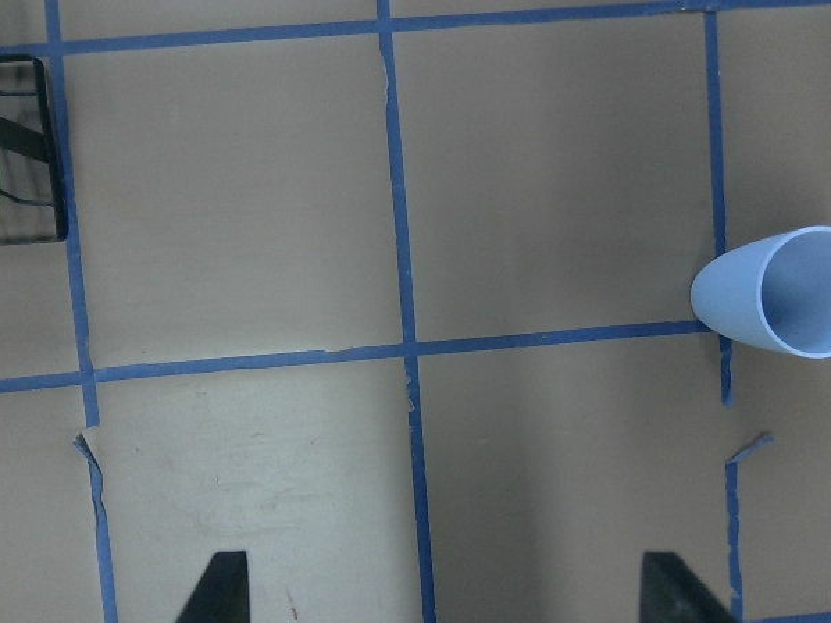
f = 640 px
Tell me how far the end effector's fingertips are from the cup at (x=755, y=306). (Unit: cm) approx. 32.1 cm
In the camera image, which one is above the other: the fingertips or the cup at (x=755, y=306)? the cup at (x=755, y=306)
